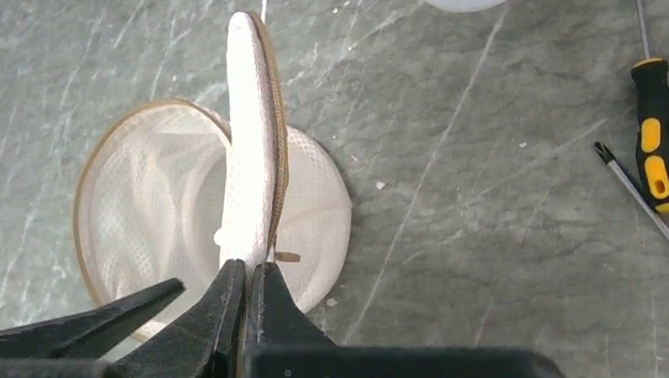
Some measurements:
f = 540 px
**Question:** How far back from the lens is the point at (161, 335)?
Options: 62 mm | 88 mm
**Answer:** 88 mm

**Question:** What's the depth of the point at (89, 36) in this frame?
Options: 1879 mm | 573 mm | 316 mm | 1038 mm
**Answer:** 573 mm

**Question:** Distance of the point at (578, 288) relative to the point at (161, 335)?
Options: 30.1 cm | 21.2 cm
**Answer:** 30.1 cm

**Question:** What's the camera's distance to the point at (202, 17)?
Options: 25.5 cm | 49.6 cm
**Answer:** 49.6 cm

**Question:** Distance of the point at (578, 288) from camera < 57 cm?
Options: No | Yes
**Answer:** Yes

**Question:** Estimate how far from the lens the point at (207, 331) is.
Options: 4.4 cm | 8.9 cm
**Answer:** 8.9 cm

